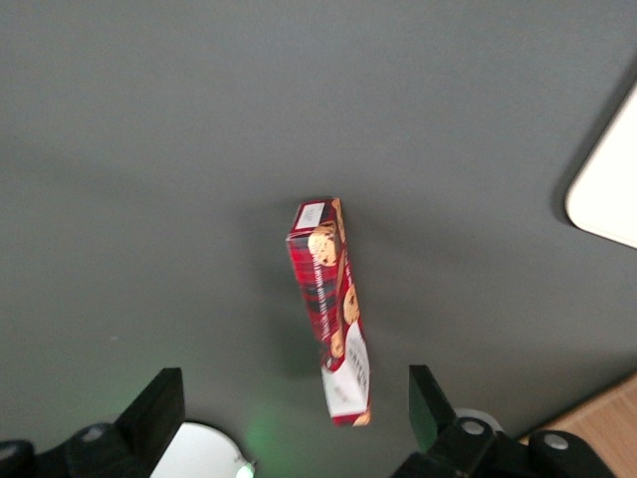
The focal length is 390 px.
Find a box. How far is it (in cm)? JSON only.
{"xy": [333, 313], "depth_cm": 35.1}
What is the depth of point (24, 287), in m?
0.458
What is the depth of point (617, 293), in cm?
43.6
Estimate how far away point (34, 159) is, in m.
0.391
